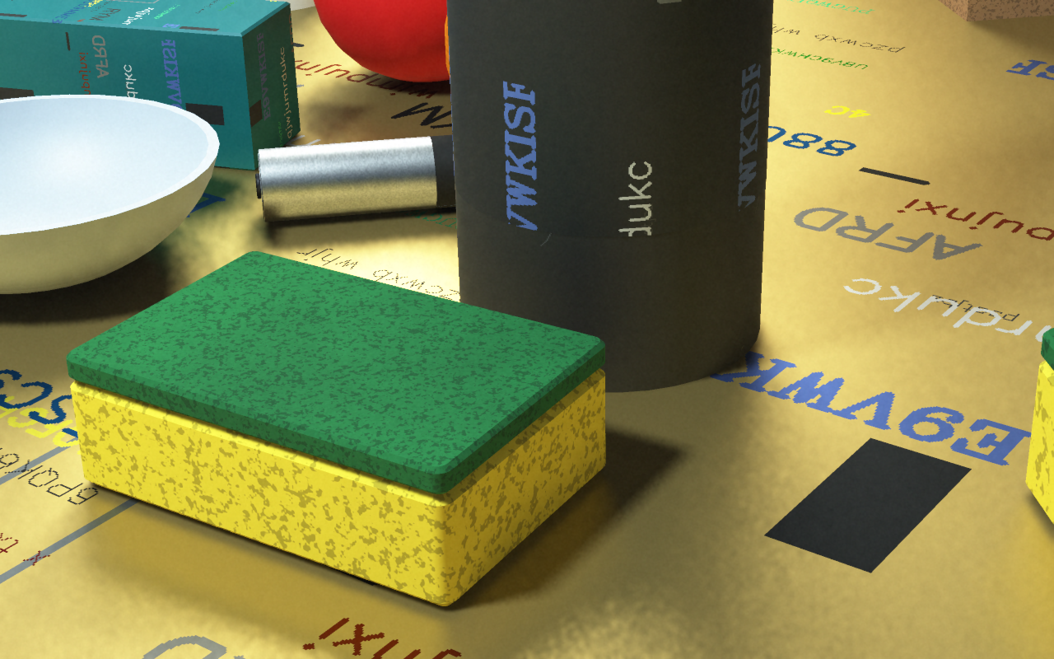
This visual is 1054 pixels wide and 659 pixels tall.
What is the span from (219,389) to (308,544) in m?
0.04

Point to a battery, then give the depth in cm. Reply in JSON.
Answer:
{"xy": [356, 178], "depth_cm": 51.3}

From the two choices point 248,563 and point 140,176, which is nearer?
point 248,563

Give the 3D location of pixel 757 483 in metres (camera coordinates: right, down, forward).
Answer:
(0.050, 0.033, 0.388)

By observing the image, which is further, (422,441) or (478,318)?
(478,318)

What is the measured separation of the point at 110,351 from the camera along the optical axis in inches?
14.96

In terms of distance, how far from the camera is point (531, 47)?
0.39 m

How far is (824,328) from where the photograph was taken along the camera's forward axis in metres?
0.45

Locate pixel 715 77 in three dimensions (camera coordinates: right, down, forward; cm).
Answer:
(4.2, -5.6, 39.9)

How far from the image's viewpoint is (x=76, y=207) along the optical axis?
0.53 metres

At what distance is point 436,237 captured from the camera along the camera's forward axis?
0.51m

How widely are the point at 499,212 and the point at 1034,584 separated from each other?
14.6cm

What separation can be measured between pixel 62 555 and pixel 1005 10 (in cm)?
45.1

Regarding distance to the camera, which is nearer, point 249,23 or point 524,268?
point 524,268

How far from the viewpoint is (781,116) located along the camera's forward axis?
0.59 m

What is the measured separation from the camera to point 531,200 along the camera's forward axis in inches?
16.13

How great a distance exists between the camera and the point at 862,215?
1.700 ft

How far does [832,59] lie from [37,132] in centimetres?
28.0
